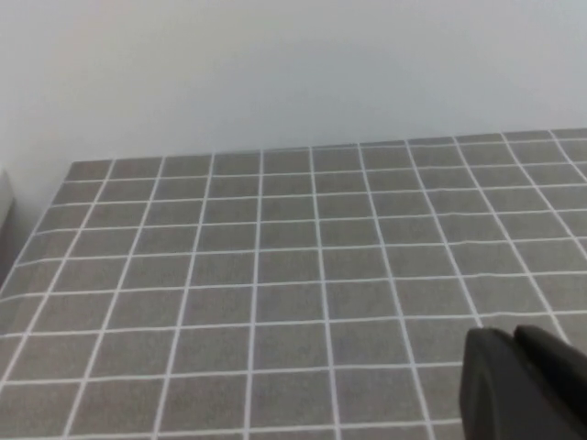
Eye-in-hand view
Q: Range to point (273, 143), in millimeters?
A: Around 564 millimeters.
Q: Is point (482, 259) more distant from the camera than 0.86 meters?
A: No
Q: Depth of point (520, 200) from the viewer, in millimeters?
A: It's 473 millimeters away.
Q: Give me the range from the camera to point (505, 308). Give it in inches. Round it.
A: Its depth is about 14 inches.
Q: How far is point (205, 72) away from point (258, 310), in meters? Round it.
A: I get 0.25 meters.
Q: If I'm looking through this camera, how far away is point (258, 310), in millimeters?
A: Depth: 371 millimeters.
